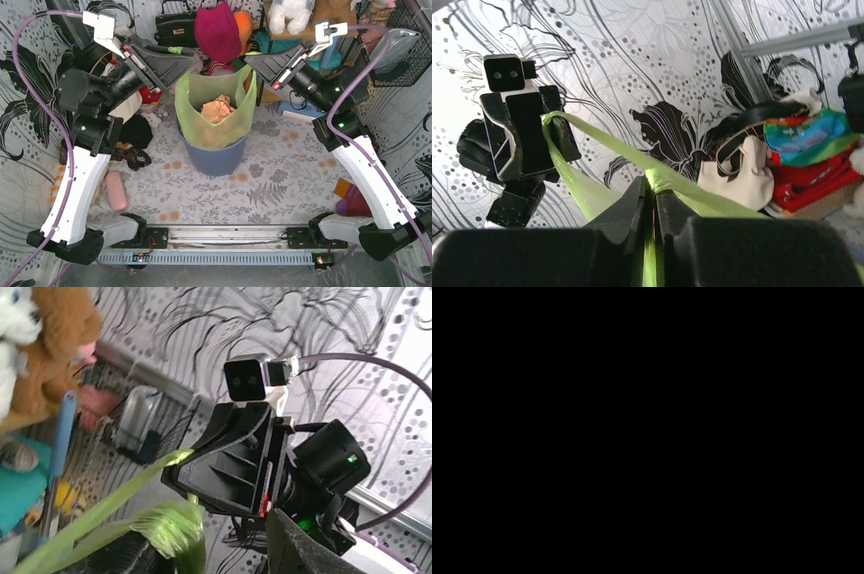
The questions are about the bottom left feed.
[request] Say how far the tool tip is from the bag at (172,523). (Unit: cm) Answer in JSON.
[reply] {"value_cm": 2.7}
